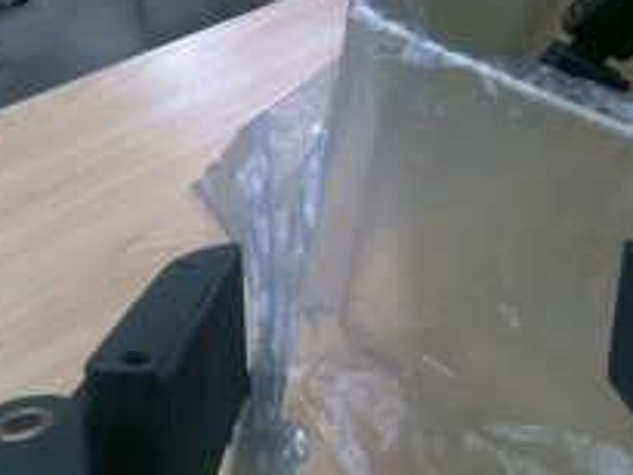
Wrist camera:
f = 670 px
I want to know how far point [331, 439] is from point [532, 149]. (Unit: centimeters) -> 13.8 cm
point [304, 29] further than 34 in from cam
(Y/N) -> N
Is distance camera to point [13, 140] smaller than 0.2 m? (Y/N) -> N
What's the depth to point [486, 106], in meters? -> 0.115 m
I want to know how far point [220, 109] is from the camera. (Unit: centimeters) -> 38.9 cm
